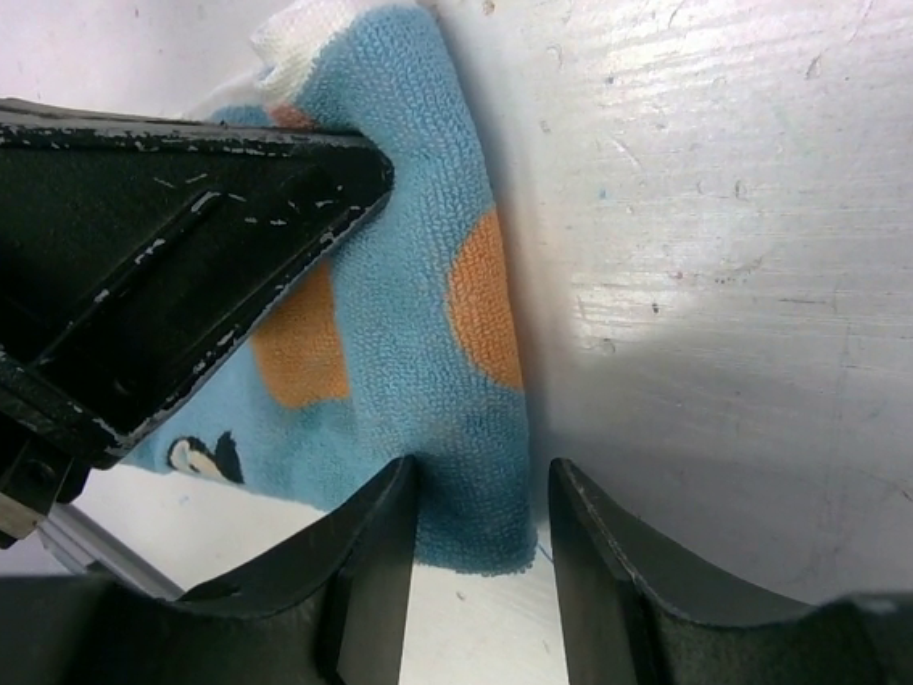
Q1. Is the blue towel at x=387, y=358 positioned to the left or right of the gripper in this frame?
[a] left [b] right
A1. [a]

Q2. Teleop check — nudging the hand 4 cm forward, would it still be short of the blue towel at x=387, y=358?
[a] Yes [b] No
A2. [b]

